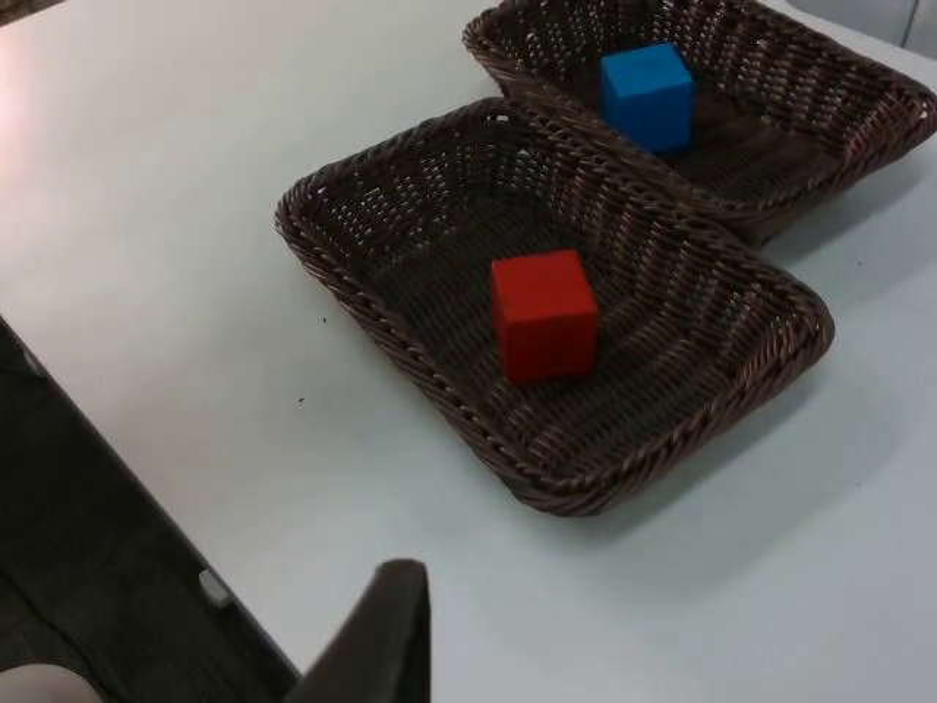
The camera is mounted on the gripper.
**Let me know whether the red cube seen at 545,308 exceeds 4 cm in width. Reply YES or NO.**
YES

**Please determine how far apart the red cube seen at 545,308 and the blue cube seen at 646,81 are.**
21.7 cm

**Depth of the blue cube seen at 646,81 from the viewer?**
59.2 cm

